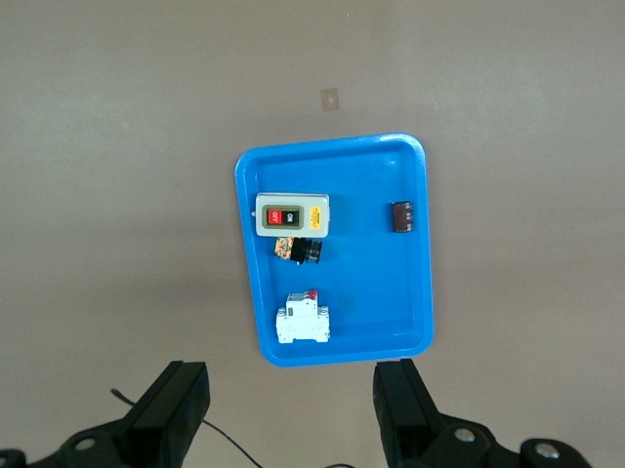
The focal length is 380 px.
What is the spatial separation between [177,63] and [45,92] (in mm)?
195

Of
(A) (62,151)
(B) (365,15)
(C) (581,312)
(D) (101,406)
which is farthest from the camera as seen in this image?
(D) (101,406)

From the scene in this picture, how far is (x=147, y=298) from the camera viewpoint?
1.944 feet

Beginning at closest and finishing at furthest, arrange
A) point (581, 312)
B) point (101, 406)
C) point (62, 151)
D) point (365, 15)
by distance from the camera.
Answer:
point (365, 15) → point (62, 151) → point (581, 312) → point (101, 406)

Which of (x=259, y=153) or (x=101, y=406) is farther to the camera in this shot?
(x=101, y=406)

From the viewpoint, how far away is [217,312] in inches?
23.43

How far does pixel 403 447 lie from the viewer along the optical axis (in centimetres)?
13.2

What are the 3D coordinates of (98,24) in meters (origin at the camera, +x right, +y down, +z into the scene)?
(-0.297, -0.292, 0.512)

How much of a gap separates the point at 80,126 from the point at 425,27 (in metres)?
0.502

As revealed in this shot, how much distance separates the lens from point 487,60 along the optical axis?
0.513 meters

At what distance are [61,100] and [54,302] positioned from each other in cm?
31.0

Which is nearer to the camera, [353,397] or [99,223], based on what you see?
[99,223]

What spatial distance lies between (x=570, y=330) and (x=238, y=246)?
1.756ft

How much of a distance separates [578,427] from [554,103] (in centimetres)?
52.5

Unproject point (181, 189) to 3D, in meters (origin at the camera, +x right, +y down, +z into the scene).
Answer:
(-0.198, -0.072, 0.557)

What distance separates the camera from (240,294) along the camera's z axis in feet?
1.932

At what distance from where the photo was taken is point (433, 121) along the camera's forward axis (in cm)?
53.0

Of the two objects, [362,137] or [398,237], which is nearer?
[362,137]

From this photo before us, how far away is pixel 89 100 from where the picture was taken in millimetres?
533

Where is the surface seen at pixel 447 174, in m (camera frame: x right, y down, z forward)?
(0.191, -0.093, 0.545)

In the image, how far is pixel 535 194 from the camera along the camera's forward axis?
1.800 ft

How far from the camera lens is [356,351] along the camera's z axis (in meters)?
0.576

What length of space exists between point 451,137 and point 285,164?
0.784 feet
